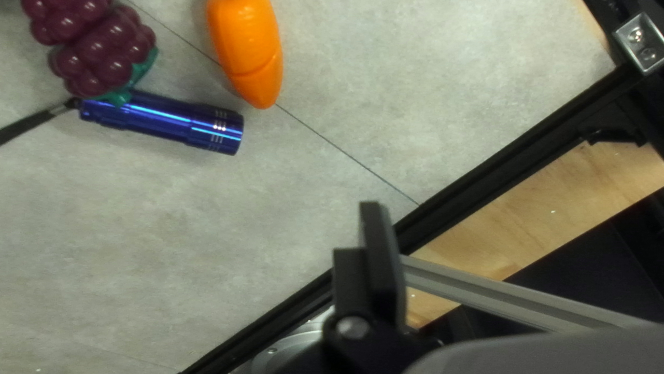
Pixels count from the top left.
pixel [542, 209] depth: 45.0 centimeters
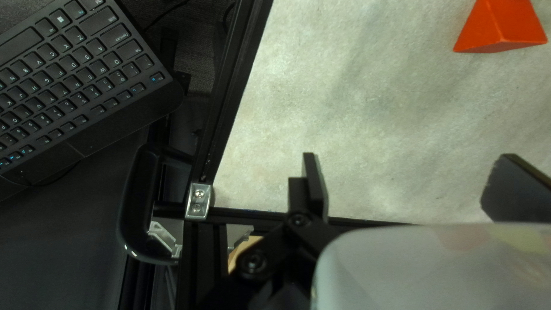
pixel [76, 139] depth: 41.9 centimeters
